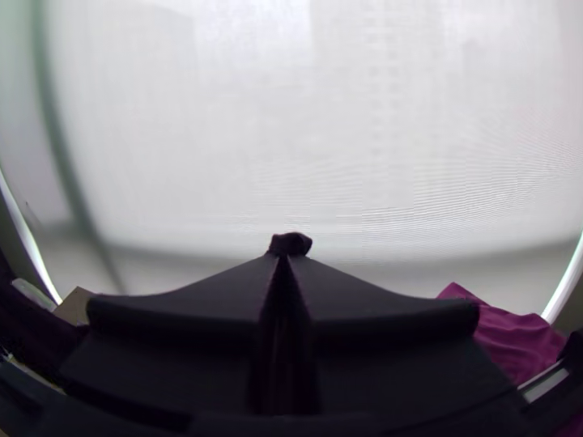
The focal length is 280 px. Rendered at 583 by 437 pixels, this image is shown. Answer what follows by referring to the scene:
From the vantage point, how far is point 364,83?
36.1cm

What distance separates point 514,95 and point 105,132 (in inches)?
30.98

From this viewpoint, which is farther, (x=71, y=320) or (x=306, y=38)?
(x=71, y=320)

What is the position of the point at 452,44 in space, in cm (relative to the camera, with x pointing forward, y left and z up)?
(30.0, -24.3, 24.9)

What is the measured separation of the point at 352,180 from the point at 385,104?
135 mm

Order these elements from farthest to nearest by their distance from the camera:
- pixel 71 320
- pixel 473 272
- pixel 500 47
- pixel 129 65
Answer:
pixel 71 320 > pixel 473 272 > pixel 129 65 > pixel 500 47

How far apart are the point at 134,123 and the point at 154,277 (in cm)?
42.5

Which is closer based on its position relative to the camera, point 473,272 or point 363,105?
point 363,105

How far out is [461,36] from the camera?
289 millimetres

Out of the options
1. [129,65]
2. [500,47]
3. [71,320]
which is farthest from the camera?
[71,320]

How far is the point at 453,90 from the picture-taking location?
338mm

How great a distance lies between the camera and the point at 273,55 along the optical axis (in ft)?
1.18

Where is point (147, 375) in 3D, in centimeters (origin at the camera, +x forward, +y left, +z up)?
(3.3, 2.1, -2.5)

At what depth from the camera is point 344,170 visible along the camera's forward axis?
44.0 centimetres

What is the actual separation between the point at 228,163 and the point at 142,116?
0.648ft

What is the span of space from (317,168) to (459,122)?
9.81 inches

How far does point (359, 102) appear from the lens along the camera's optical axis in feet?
1.24

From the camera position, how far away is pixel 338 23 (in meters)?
0.32

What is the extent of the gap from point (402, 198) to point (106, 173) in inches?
24.45

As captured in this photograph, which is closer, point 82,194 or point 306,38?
point 306,38

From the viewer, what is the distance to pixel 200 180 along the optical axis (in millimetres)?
496

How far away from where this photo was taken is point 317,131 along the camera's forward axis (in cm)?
41.3

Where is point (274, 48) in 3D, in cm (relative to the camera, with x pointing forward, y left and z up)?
(35.2, 2.4, 24.8)
